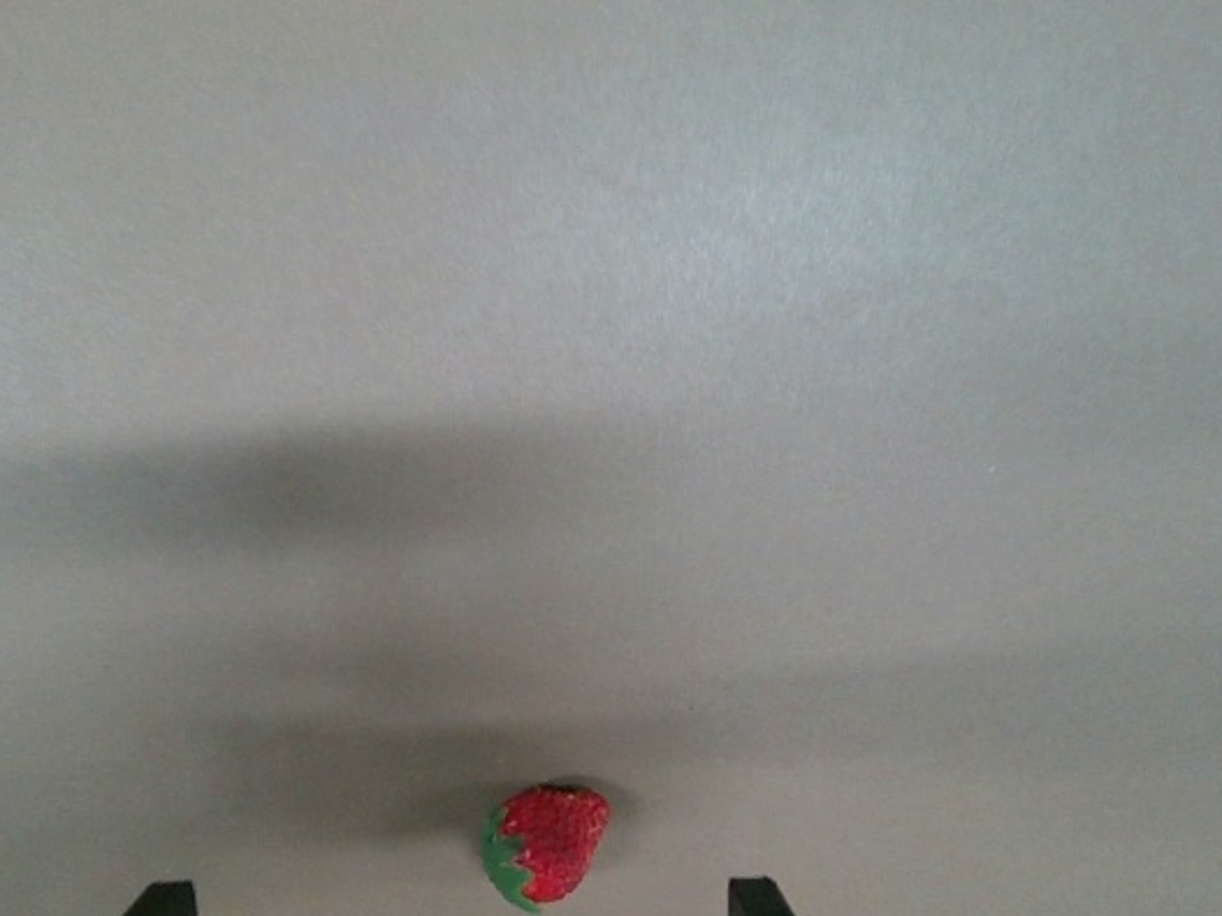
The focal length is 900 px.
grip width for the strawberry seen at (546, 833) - 0.030 m
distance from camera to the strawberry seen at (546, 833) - 0.240 m
